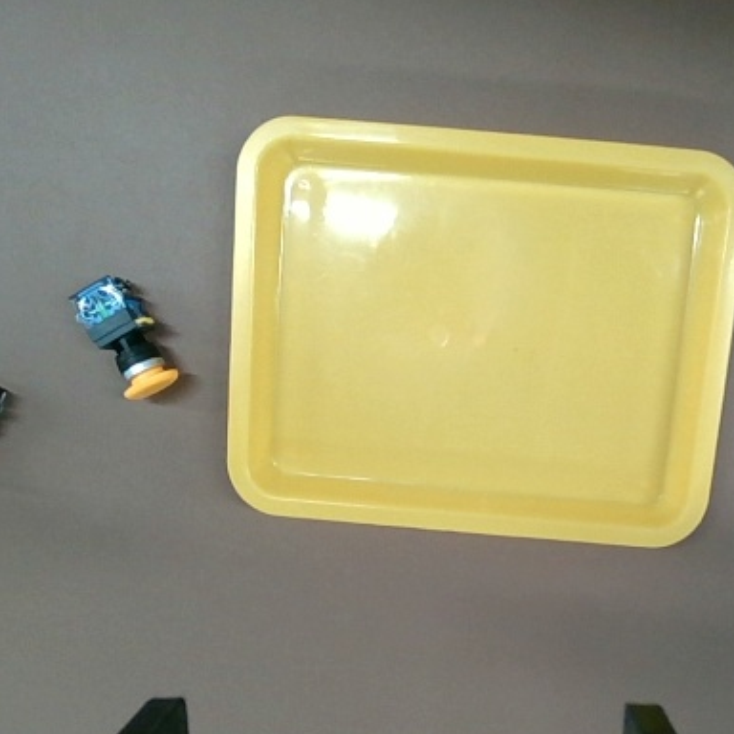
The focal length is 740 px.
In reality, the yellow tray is 0.33m wide.
